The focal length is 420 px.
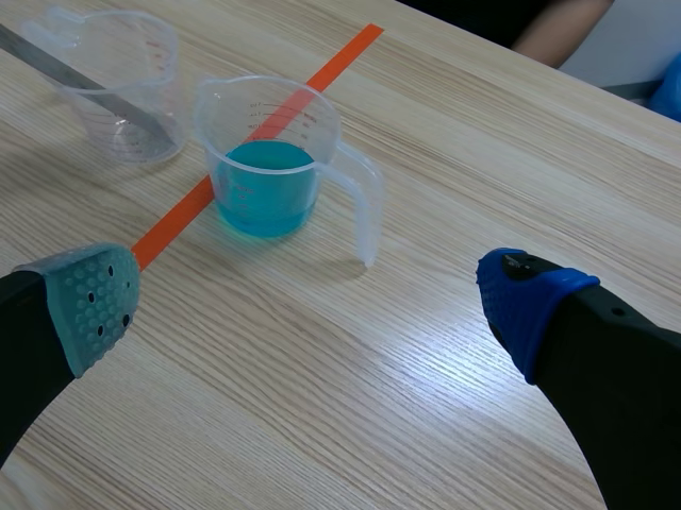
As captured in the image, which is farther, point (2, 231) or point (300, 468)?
point (2, 231)

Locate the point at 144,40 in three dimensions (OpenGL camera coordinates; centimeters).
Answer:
(-15.9, 16.7, -32.3)

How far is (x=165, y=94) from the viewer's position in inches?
11.26

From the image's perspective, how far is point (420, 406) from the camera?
0.279 metres

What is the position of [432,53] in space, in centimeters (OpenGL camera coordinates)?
(9.8, 22.7, -47.1)

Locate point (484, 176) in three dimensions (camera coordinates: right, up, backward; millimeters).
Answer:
(128, 71, -386)

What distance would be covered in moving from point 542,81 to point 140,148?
424 mm

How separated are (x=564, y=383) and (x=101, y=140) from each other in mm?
345

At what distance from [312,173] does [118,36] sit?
20.3 centimetres

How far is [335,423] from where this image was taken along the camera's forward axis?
268 millimetres

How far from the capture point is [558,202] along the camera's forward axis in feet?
1.250

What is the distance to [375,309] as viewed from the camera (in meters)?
0.309

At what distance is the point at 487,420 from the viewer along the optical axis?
0.279 m

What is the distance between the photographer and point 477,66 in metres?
0.467

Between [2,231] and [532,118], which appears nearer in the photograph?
[2,231]

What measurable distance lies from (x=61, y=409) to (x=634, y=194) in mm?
500

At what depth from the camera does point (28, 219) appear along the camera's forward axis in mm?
314

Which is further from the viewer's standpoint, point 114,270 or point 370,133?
point 370,133

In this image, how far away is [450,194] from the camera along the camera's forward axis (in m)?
0.371

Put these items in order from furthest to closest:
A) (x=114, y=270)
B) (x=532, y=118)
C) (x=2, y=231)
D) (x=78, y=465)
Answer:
1. (x=532, y=118)
2. (x=2, y=231)
3. (x=78, y=465)
4. (x=114, y=270)

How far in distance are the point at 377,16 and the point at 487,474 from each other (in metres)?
0.487

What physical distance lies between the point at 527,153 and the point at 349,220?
19.9 cm

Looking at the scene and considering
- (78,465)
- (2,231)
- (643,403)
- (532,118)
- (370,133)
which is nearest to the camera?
(643,403)
